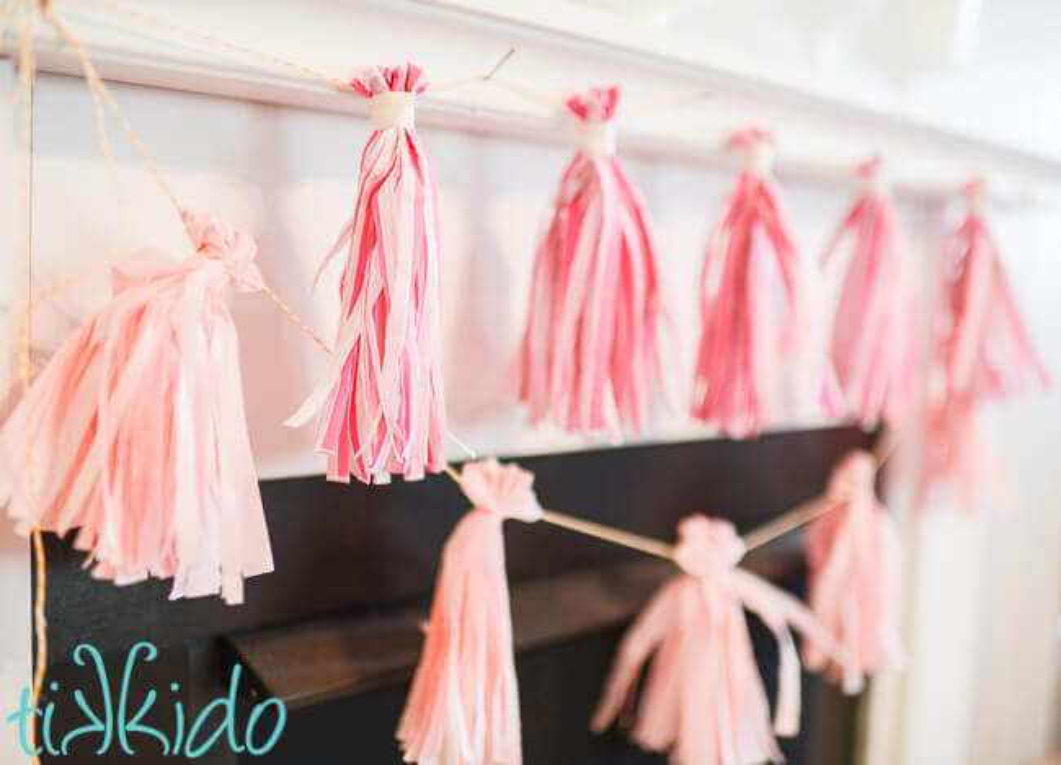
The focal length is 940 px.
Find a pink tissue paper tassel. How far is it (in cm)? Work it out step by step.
Position in the image: (386, 305)
Opposite edges: (376, 481), (399, 67)
Size in pixels = sqrt((399 - 376)^2 + (481 - 67)^2) = 415 px
True size ≈ 22.5 cm
Depth = focal length * true size / size in pixels = 940 * 22.5 / 415 = 51.0 cm
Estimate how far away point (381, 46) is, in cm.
53.4
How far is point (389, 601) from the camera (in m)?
0.667
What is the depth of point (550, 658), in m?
0.728
